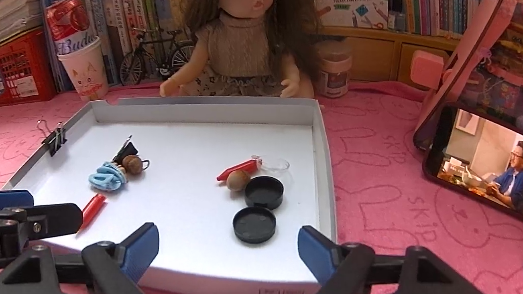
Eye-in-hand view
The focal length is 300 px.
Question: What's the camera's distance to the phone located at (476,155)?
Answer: 217 millimeters

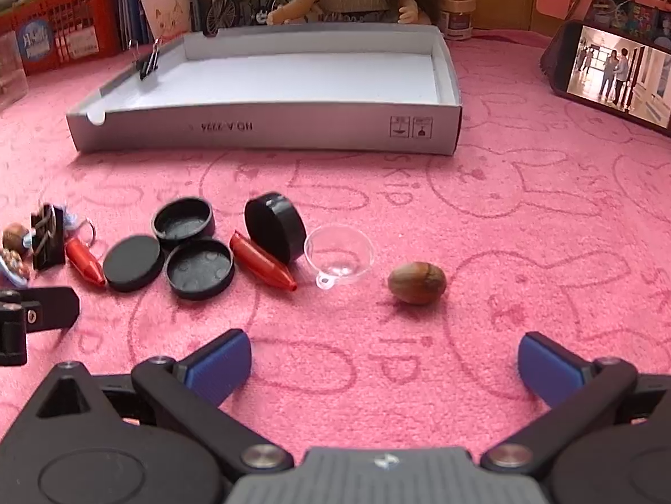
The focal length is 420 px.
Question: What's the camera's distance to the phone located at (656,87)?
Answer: 324 millimeters

